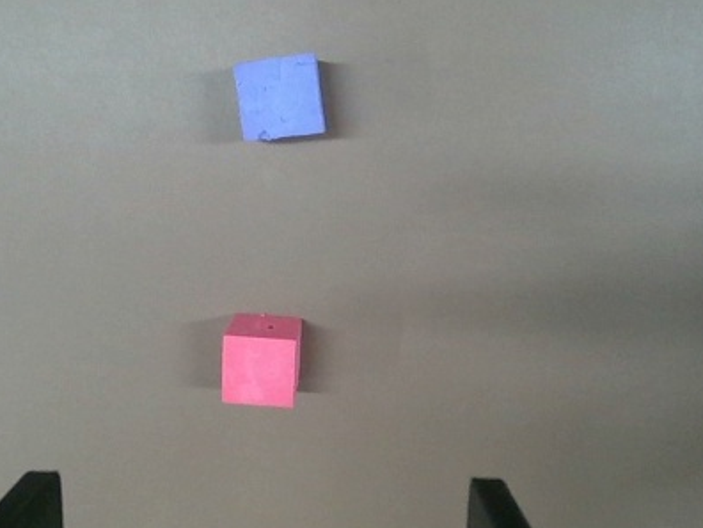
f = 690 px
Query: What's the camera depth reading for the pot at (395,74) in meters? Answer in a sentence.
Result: The camera can't see the pot from here.
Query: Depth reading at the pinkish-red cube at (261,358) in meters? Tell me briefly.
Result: 0.556 meters or so.
